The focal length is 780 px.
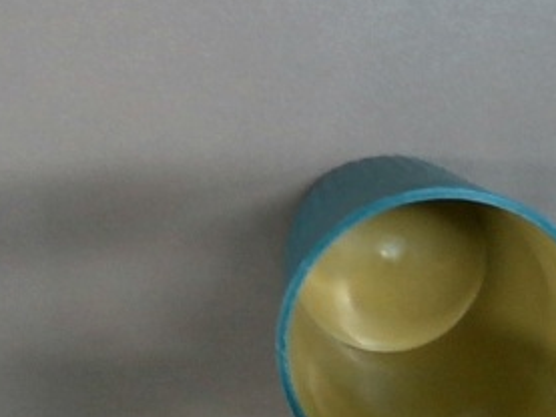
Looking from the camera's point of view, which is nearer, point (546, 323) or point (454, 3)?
point (546, 323)

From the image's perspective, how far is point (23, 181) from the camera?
11.03 inches

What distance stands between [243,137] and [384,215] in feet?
0.19

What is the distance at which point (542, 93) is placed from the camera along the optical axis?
10.77 inches

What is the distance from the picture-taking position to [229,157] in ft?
0.91

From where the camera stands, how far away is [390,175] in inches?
9.26

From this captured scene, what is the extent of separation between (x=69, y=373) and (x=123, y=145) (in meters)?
0.09

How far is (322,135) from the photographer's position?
0.907 ft

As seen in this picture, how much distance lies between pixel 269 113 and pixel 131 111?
0.05m

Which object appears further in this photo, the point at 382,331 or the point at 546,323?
the point at 382,331

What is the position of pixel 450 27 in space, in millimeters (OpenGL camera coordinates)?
(59, 63, -269)

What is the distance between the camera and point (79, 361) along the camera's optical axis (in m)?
0.29

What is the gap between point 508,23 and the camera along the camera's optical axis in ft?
0.88

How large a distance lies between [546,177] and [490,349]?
0.07 m

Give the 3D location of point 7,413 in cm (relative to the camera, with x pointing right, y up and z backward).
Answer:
(-10.5, -8.0, -29.8)

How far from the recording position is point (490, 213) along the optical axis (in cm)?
26.8

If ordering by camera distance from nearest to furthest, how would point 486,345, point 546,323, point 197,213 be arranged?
point 546,323 → point 486,345 → point 197,213

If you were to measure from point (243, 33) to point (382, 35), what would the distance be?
48 millimetres

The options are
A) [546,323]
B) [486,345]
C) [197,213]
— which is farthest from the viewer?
[197,213]

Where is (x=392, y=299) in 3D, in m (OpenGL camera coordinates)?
(0.041, -0.033, -0.285)

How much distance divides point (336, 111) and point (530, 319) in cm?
9.5

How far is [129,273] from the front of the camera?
287mm

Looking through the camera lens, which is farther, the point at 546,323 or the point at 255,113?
the point at 255,113
